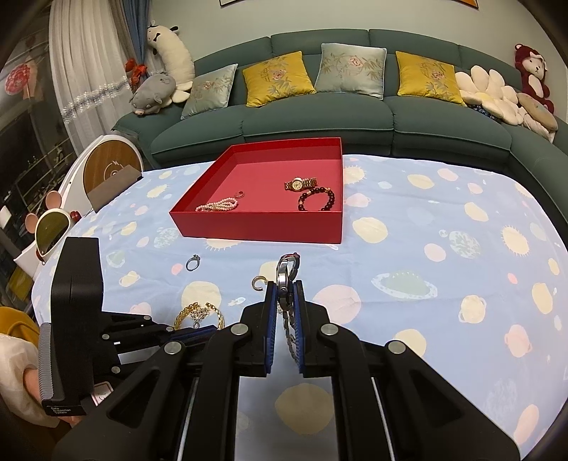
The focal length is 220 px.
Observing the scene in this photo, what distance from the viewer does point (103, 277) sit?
0.28 meters

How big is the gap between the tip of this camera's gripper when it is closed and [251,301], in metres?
0.10

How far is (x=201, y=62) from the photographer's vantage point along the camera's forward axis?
4.444 ft

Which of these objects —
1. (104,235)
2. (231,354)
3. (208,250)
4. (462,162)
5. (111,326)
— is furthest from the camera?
(462,162)

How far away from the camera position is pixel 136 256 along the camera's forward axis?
0.31 meters

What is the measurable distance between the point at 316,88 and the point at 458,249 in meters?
1.27

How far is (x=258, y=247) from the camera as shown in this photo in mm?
277

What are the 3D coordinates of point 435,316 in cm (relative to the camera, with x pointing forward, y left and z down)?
(16.4, -14.7, 8.5)

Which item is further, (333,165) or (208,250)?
(333,165)

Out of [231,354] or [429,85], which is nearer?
[231,354]

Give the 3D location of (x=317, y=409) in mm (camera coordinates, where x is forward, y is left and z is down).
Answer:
(129, -27, 143)

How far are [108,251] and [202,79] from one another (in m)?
1.50

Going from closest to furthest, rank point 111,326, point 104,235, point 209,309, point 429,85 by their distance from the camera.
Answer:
1. point 111,326
2. point 209,309
3. point 104,235
4. point 429,85

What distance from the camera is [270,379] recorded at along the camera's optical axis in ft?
0.51

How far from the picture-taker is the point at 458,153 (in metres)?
0.71

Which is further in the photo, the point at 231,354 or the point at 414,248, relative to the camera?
the point at 414,248

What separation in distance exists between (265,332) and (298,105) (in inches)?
42.85

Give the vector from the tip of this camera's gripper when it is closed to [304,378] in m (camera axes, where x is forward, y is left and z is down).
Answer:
(0.022, -0.016, 0.088)

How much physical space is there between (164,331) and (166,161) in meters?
1.34

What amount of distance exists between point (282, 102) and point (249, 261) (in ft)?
3.44

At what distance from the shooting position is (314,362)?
0.07 meters

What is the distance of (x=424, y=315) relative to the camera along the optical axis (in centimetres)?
16.8

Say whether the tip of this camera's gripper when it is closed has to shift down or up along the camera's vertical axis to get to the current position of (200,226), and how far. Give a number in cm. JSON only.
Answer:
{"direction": "up", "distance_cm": 4.2}

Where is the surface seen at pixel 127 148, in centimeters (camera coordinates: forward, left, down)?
(105.3, 98.9, -51.6)

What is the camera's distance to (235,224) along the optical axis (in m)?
0.27

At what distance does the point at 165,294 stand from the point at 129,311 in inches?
2.58

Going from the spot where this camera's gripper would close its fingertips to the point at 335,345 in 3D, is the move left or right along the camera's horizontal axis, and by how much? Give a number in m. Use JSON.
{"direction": "right", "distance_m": 0.017}
